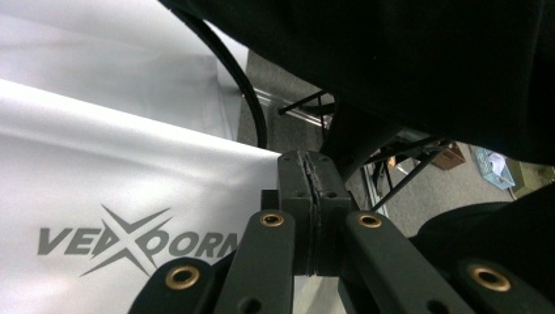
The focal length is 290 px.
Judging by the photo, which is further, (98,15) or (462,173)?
(462,173)

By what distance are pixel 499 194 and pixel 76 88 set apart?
2.436m

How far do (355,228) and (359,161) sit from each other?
353 millimetres

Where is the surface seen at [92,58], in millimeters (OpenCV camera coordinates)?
(-129, -69, 196)

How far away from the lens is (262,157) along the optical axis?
0.160 meters

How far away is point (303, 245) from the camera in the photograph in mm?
84

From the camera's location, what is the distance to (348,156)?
1.299 ft

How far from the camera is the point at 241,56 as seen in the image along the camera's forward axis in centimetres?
27.9

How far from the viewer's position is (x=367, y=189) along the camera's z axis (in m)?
1.303

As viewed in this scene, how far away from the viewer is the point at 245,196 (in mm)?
163

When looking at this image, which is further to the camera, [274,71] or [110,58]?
[274,71]

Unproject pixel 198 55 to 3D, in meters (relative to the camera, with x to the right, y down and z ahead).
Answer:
(-0.070, -0.089, 0.248)

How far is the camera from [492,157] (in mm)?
2049

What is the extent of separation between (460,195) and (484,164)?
524mm

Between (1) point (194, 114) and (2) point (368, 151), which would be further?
(2) point (368, 151)

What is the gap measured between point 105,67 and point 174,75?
0.047m

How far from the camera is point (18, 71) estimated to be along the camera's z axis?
167mm

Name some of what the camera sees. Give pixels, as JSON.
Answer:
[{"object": "grey printed logo", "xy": [134, 246]}]
